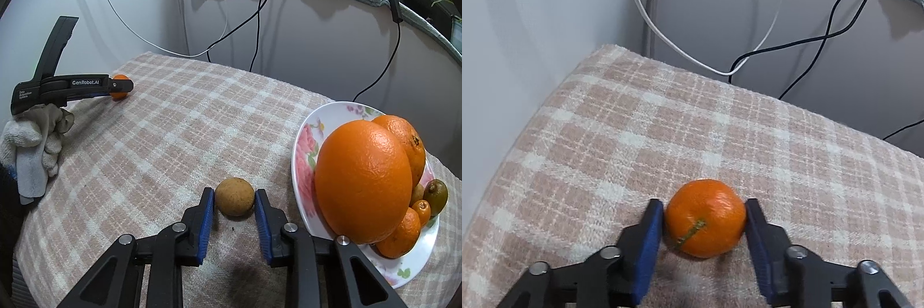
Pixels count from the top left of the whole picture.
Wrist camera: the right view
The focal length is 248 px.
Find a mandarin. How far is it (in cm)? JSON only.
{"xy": [706, 223], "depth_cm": 9.9}
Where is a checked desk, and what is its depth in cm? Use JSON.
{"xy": [627, 156], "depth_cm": 14.0}
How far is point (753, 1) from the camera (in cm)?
28.8
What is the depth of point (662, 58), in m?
0.38
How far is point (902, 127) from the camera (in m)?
0.38
